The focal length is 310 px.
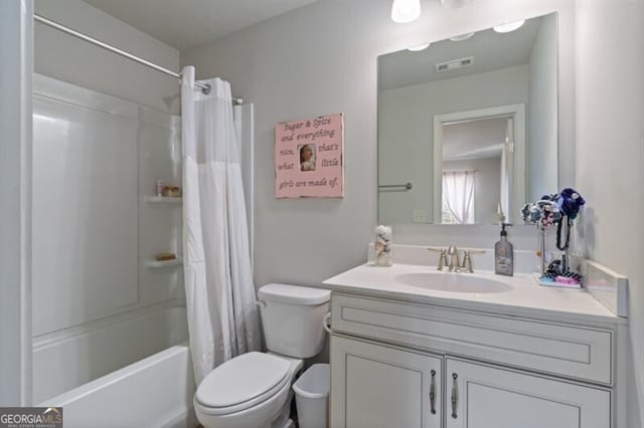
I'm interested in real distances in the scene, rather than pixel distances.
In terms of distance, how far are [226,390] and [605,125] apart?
67.8 inches

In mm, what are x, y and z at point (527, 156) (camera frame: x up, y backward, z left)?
(262, -1393, -933)

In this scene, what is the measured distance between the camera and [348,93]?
1.76m

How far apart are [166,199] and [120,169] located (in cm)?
33

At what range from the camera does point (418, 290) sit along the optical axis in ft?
3.74

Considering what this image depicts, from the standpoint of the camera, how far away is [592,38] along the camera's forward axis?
1.11 metres

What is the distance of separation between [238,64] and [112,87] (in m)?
0.83

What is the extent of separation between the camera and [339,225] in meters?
1.79

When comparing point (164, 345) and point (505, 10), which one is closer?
point (505, 10)

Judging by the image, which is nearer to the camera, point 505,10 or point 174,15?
point 505,10

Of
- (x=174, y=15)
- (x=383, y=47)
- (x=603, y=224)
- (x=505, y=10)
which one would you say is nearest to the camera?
(x=603, y=224)

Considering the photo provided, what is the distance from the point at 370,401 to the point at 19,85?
132 cm

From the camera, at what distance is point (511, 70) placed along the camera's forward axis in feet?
4.65

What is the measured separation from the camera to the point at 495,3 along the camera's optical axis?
1.43 metres

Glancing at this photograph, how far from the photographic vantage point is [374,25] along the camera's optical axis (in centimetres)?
169

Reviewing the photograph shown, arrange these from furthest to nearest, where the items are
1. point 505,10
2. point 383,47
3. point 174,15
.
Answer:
point 174,15, point 383,47, point 505,10

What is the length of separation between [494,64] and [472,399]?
142 cm

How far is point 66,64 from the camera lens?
1792 mm

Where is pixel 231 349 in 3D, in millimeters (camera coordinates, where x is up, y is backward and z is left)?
(-812, -1844, 541)

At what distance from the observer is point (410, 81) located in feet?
5.36

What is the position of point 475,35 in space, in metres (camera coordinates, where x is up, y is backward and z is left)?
(0.85, -1.47, -0.73)

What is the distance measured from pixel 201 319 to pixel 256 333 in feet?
1.39
